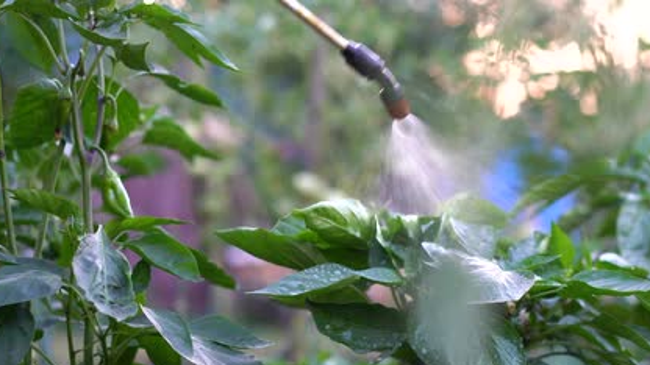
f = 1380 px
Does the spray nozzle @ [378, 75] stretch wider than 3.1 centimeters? No
